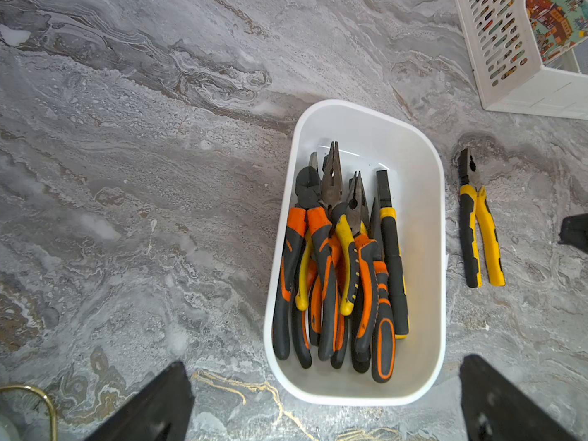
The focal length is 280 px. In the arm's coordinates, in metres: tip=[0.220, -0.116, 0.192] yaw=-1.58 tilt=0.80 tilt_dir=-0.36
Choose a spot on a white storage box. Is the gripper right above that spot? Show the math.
White storage box: pixel (423, 224)
Where the gripper would land: (271, 330)
Gap right in the image ≈ 0.157 m
Gap up in the image ≈ 0.089 m
Image right, in the arm's axes = (cos(yaw), sin(yaw)) = (cos(-1.58), sin(-1.58)) = (-0.009, -1.000)
Image up, in the arm's axes = (-sin(yaw), cos(yaw)) = (1.000, -0.009)
Move = gap right × image right + gap up × image up = 0.157 × (-0.009, -1.000) + 0.089 × (1.000, -0.009) = (0.088, -0.158) m
Target = tip + move = (0.220, -0.116) + (0.088, -0.158) = (0.308, -0.274) m
Length of the move = √(0.088² + (-0.158)²) = 0.181 m
Lined up (within 0.02 m)? 0.181 ≥ 0.02, so no
